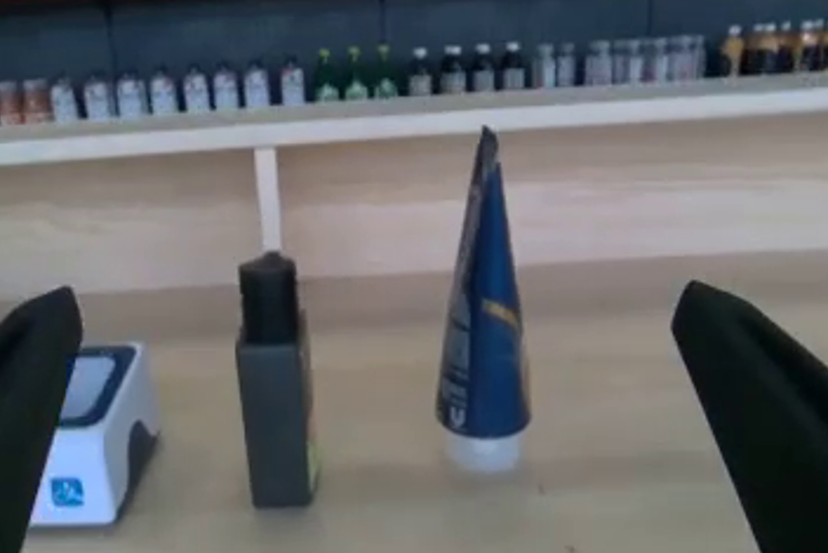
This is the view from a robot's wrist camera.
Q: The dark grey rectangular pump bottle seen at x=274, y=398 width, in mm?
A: 37 millimeters.
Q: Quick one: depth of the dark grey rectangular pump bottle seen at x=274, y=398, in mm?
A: 399 millimeters.
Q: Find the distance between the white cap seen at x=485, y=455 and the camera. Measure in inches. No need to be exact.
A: 17 inches.
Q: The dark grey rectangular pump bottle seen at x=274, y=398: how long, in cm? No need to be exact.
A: 14 centimeters.
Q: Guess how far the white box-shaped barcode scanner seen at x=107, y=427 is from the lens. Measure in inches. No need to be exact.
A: 16 inches.
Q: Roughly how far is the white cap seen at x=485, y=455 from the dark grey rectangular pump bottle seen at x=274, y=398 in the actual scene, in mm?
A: 129 millimeters.
